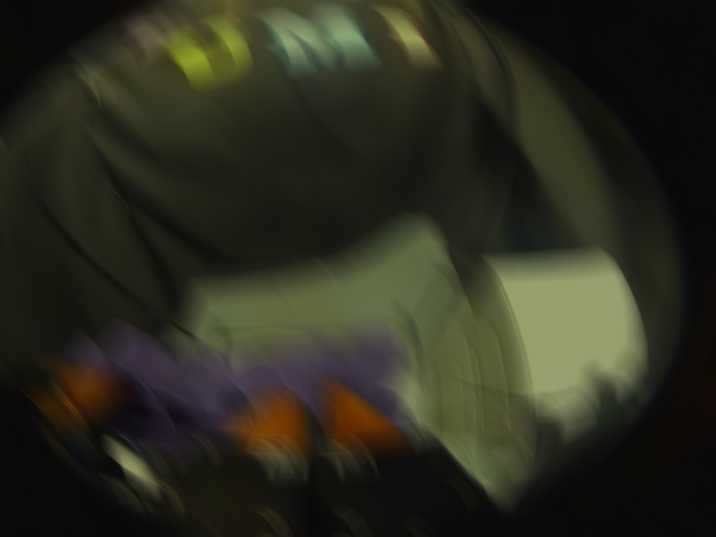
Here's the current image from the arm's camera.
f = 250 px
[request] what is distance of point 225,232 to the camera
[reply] It's roughly 0.985 m from the lens.
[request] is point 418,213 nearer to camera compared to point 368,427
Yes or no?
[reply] No
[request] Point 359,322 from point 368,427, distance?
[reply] Around 0.996 m, point to point.
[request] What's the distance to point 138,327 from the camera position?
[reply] The camera is 0.767 m from point 138,327.
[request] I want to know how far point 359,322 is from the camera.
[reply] Depth: 1.061 m.
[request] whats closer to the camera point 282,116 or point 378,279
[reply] That would be point 282,116.
